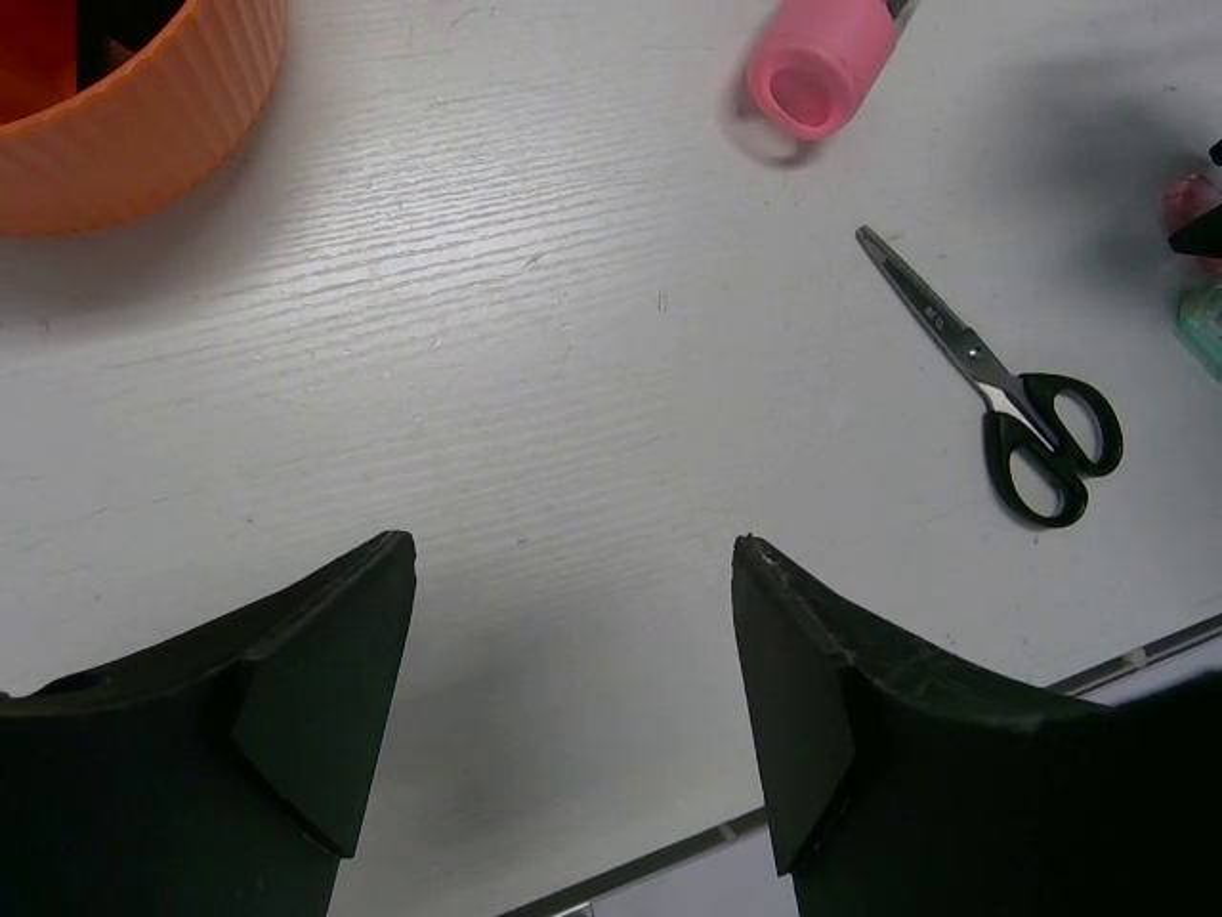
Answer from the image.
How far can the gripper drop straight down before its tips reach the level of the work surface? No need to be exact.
12 cm
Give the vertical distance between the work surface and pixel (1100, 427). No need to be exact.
0 cm
